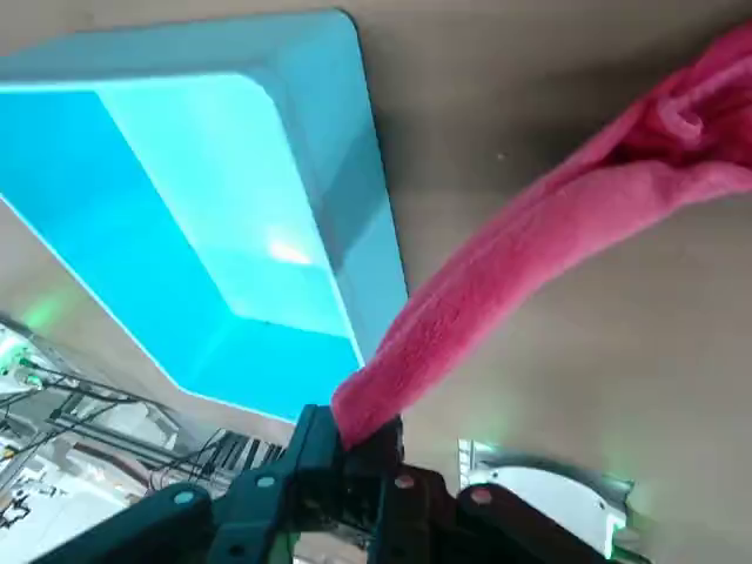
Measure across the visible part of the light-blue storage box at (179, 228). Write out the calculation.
Physical span ≈ 25.5 cm
Opposite edges: (42, 242), (391, 207)
Apparent span = sqrt((391 - 42)^2 + (242 - 207)^2) = 351 px
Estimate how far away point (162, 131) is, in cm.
34.3
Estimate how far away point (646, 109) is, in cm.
18.0
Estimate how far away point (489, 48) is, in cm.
22.3
